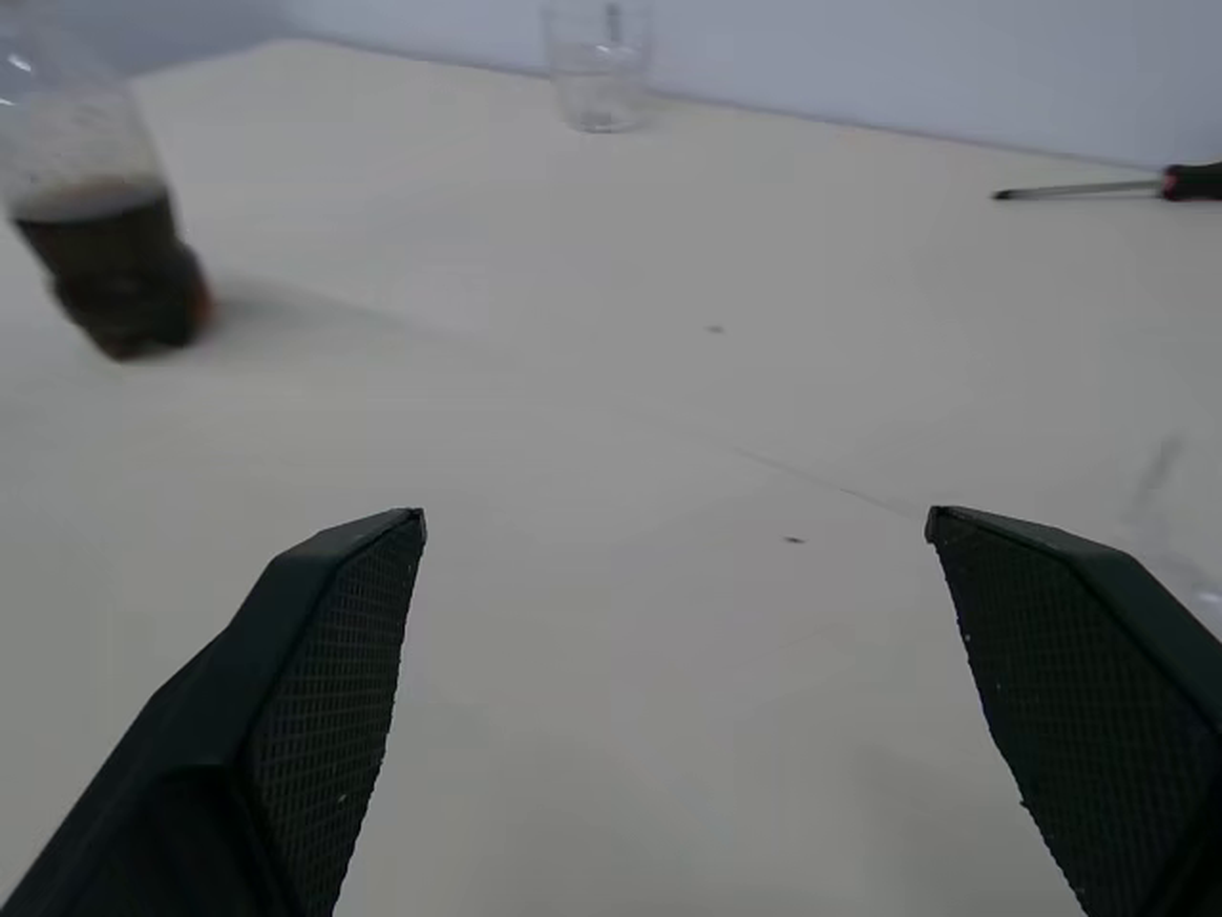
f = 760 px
Operator: Would turning the camera to the left make the dark brown drink drift toward the edge of the frame?
[1] yes [2] no
Robot: 2
Operator: If the dark brown drink were slid sideways to the nearer side edge of the photo, which edge would it reach, left or right?
[1] left [2] right
Robot: 1
